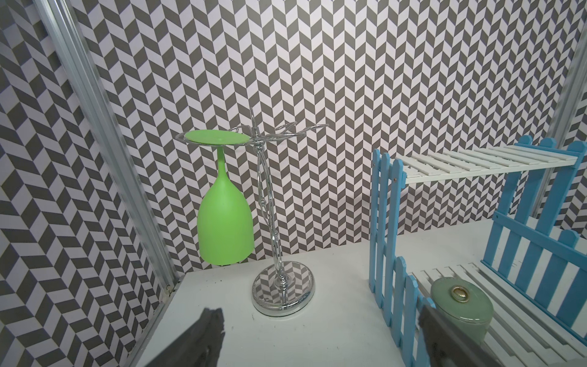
Q1. how far is the small sage green canister off the gripper centerline, left or right in centimeters?
A1. 22.7 cm to the right

Q2. Quick check: fingertips to the small sage green canister, along the approach axis, how far in centimeters?
A2. approx. 14.6 cm

